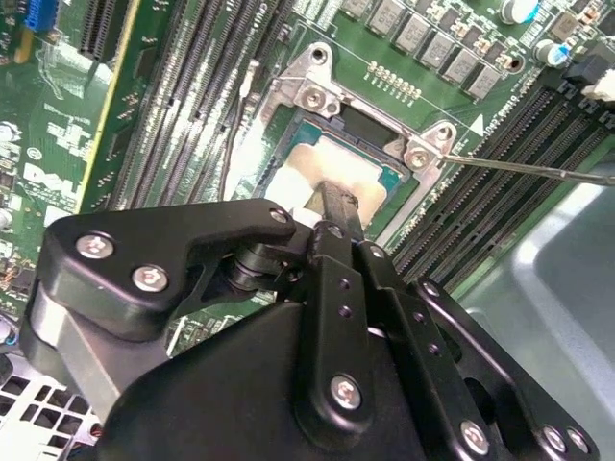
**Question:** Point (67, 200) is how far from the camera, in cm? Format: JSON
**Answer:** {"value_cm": 16.5}

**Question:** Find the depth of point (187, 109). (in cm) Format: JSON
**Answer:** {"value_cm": 14.2}

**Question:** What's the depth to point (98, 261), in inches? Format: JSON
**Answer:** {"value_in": 2.6}

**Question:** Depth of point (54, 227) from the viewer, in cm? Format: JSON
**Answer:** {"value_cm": 6.7}

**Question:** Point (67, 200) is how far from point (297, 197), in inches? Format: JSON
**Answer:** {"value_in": 4.0}

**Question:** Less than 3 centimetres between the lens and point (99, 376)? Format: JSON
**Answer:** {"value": false}

